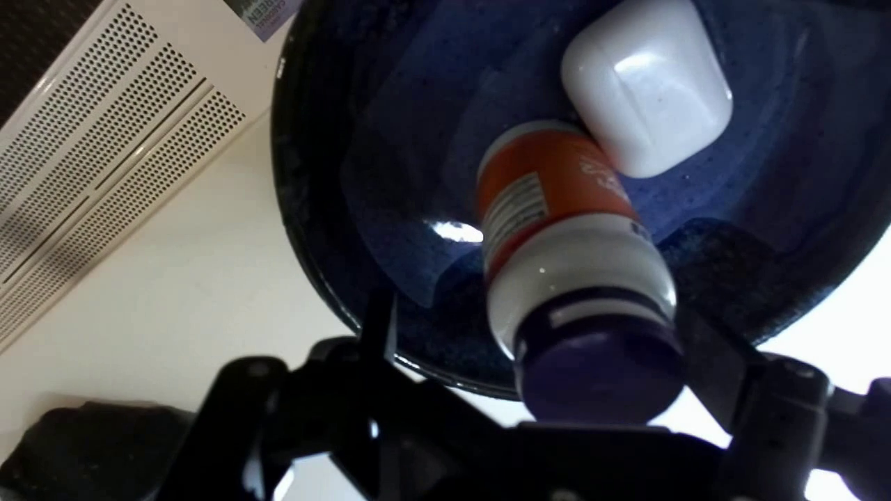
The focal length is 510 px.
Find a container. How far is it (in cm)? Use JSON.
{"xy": [580, 294], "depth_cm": 13.1}
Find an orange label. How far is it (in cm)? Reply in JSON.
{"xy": [548, 179], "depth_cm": 16.1}
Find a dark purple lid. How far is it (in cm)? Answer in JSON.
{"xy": [601, 362], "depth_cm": 12.6}
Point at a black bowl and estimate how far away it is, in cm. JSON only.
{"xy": [415, 75], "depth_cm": 16.8}
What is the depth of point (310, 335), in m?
0.27
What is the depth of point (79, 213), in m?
0.42
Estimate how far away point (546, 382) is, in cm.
13.0
